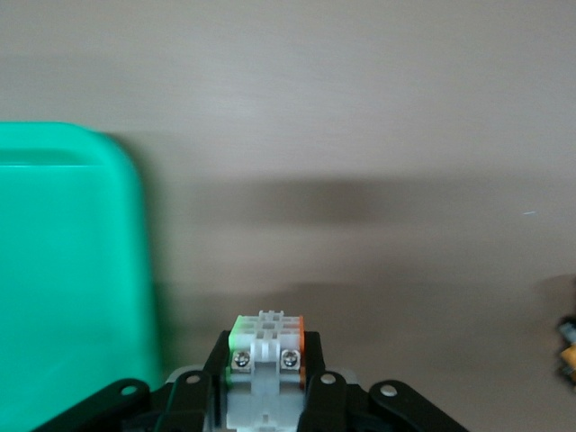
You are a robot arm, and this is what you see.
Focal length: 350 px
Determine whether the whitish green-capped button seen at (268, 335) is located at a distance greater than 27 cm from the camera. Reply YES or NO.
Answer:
NO
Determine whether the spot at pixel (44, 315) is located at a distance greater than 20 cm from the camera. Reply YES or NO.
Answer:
YES
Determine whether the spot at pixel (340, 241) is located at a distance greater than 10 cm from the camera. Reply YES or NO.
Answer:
YES
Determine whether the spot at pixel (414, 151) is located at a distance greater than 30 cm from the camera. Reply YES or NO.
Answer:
NO
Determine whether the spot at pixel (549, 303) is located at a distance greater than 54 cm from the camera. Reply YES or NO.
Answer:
NO
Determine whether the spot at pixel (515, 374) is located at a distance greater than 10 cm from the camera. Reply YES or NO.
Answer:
YES
